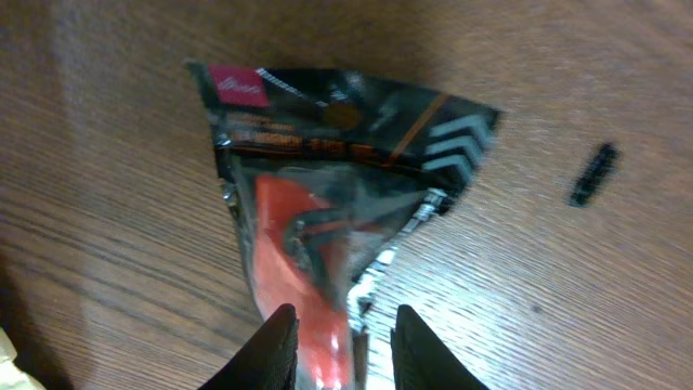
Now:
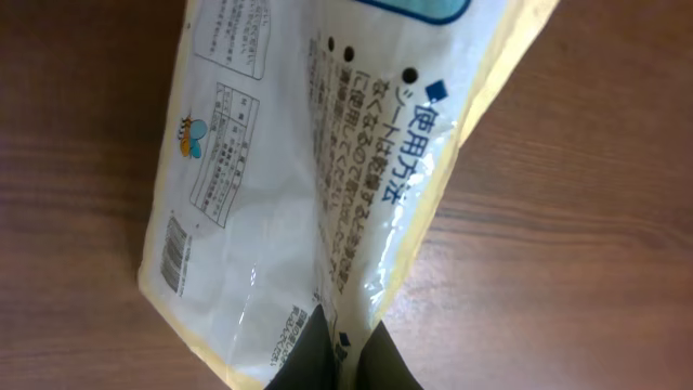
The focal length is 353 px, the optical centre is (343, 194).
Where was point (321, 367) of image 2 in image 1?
on the gripper
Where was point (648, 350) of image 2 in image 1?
out of view
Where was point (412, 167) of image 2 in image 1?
moved
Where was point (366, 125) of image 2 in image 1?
moved
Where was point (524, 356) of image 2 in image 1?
out of view
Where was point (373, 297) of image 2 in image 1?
moved
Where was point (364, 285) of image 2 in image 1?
moved
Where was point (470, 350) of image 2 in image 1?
out of view
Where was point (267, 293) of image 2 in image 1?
out of view
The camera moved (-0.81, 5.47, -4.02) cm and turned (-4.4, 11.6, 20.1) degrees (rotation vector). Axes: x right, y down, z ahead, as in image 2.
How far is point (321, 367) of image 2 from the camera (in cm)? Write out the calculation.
In image 1: it moves with the camera, so can't triangulate
Depth by eye ≈ 6.4 cm
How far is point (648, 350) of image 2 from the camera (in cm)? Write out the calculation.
In image 1: out of view, so can't triangulate
Depth by eye ≈ 36.6 cm
